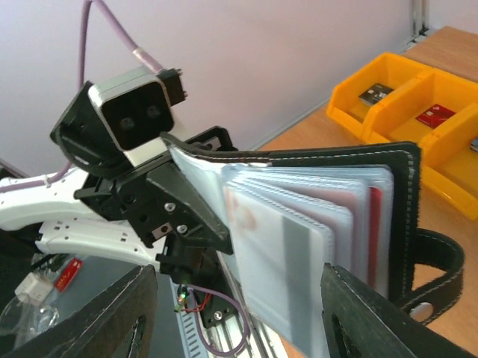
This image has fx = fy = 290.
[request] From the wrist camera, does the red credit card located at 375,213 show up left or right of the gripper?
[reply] Right.
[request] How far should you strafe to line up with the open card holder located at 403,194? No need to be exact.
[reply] Right: 0.07 meters.
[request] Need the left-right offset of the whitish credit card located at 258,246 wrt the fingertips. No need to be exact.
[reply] Right: 0.01 meters.
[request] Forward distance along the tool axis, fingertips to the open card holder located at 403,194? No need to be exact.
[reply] 0.03 meters.
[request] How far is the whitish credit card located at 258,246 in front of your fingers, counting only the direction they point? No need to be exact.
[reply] 0.04 meters.
